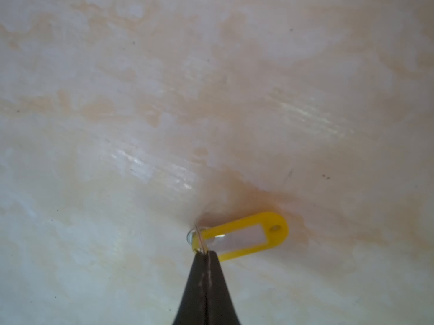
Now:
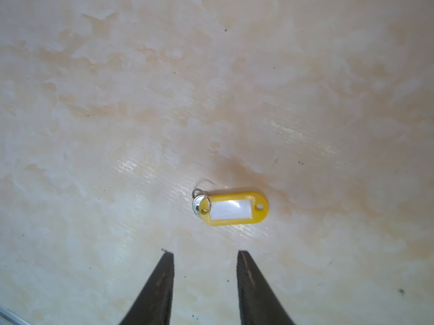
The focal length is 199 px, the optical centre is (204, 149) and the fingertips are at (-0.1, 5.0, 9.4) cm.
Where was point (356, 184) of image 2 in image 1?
[404, 206]
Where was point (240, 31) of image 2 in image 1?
out of view
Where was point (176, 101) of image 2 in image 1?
[140, 88]
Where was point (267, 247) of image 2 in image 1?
[274, 281]
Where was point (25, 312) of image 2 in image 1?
out of view
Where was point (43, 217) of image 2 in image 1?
out of view
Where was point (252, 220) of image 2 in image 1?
[264, 246]
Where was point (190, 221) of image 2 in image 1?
[172, 249]
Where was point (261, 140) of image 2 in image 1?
[268, 145]
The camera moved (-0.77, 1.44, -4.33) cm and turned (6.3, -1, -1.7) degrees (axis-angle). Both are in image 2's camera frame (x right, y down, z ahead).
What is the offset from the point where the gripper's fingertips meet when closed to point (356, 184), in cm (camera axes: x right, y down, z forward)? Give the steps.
Same point in image 1: (404, 206)
Lens distortion: small
Corrected for the turn = (404, 206) rotated by (-6.3, 1, 1.7) degrees = (417, 238)
Shift in x = 417 - 356 = 61 px
Pixels from centre = 417 - 204 = 213 px
Depth = (focal length * move right - pixels from centre * move ahead) / shift = (199 * (-0.77) - 213 * (-4.33)) / 61 = (-153.23 - (-922.29)) / 61 = 769.06 / 61 = 12.6 cm
Right of the camera = (x - centre x) * depth / focal length = (356 - 204) * 12.6 / 199 = 9.6 cm
Down from the camera = (y - centre y) * depth / focal length = (184 - 149) * 12.6 / 199 = 2.2 cm
Offset = (right, down, depth) - fingertips = (9.6, 2.2, 12.6) - (-0.1, 5.0, 9.4) = (9.7, -2.8, 3.2) cm
Is that point where the fingertips would close? no
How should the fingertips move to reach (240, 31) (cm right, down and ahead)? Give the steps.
Same point in image 1: out of view, so can't triangulate
Depth ~ 12.1 cm
Right of the camera ~ 2.2 cm
Down from the camera ~ -6.7 cm
Offset = (right, down, depth) - fingertips = (2.2, -6.7, 12.1) - (-0.1, 5.0, 9.4) = (2.3, -11.7, 2.7) cm
Is that point where the fingertips would close? no
